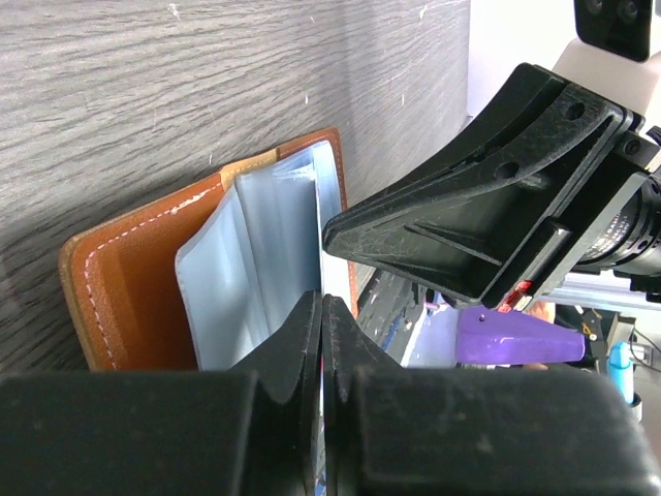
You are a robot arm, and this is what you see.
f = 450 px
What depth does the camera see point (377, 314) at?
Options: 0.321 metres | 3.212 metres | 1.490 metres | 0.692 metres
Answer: 0.321 metres
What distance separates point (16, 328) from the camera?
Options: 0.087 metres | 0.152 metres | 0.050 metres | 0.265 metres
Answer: 0.087 metres
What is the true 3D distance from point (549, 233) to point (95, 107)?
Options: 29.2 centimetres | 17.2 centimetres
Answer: 17.2 centimetres
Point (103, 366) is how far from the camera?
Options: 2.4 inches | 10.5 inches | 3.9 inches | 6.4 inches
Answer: 3.9 inches
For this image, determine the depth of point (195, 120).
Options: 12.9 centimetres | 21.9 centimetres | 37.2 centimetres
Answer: 12.9 centimetres
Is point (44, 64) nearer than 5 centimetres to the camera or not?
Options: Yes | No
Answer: No
